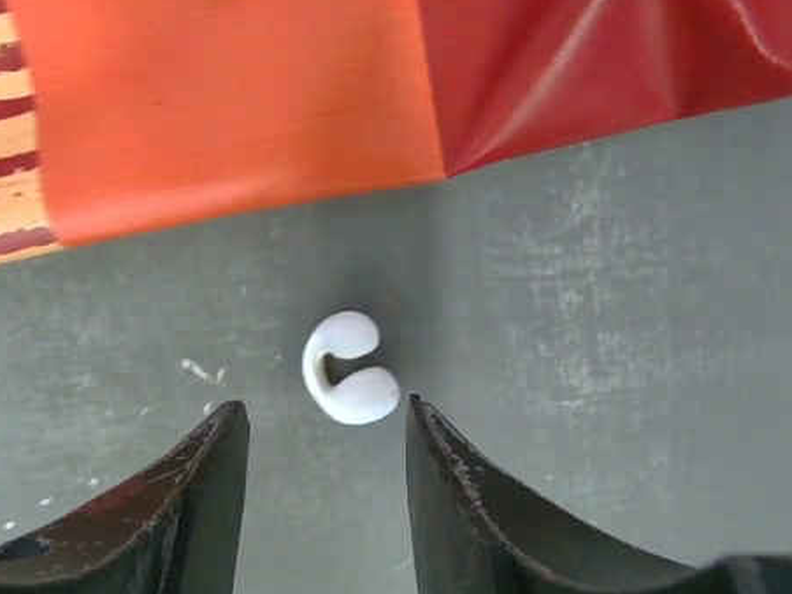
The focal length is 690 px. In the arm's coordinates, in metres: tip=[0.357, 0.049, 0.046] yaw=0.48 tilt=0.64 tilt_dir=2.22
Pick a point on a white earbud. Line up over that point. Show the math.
White earbud: at (366, 396)
Spot straight below the gripper: (340, 378)
Error right in the image ≈ 0.007 m
Error up in the image ≈ -0.004 m
Image right, in the arm's axes = (cos(yaw), sin(yaw)) = (cos(0.48), sin(0.48)) = (0.887, 0.462)
Image up, in the arm's axes = (-sin(yaw), cos(yaw)) = (-0.462, 0.887)
Move = error right · image right + error up · image up = 0.007 · (0.887, 0.462) + (-0.004) · (-0.462, 0.887) = (0.008, 0.000) m
Target = tip + move = (0.357, 0.049) + (0.008, 0.000) = (0.365, 0.049) m
Length of the move = √(0.008² + 0.000²) = 0.008 m
Lined up before the move (within 0.02 m)? 0.008 < 0.02, so yes
